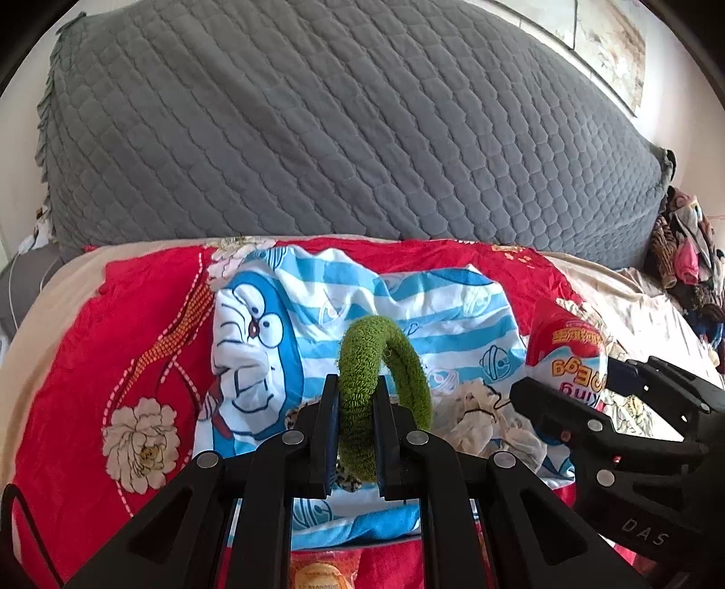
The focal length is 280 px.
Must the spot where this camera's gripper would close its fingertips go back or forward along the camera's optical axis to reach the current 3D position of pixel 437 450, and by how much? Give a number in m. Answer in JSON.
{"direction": "back", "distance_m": 0.058}

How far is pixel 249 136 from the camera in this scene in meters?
0.363

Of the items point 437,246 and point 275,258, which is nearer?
point 275,258

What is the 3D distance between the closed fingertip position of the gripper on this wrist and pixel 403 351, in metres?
0.034

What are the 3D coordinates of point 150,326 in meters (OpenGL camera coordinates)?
(-0.234, -0.018, -0.252)

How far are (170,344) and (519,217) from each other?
689mm

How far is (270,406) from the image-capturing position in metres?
0.226

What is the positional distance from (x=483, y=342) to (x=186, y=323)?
1.070 feet

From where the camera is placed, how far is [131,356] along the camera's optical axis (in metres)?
0.216

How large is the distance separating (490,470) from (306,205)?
0.471 metres

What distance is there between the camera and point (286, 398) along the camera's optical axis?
0.237 m

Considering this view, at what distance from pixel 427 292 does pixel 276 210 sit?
0.316 meters

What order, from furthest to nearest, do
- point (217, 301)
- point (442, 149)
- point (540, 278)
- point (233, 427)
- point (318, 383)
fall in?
point (442, 149), point (540, 278), point (318, 383), point (217, 301), point (233, 427)

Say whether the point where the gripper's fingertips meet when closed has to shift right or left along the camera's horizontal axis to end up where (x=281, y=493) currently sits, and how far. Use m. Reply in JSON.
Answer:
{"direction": "left", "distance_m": 0.019}

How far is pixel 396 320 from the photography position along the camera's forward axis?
0.890ft

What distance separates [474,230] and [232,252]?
46.7 cm

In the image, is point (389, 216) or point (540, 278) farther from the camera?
point (389, 216)

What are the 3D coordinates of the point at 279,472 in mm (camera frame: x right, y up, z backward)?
(-21, -43, -63)

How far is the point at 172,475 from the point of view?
0.161 meters

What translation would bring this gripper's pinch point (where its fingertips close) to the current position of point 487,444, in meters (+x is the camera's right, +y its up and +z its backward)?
(0.097, -0.065, -0.046)

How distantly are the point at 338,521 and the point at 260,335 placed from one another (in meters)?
0.176

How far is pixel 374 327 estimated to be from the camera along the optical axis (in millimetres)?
134

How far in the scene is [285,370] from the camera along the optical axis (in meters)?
0.261

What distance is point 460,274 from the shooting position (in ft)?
0.874

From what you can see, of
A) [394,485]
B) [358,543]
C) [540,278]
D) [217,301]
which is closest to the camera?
[394,485]

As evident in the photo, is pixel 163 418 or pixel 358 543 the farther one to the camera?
pixel 163 418

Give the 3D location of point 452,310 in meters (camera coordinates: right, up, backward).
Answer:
(0.093, 0.000, -0.270)
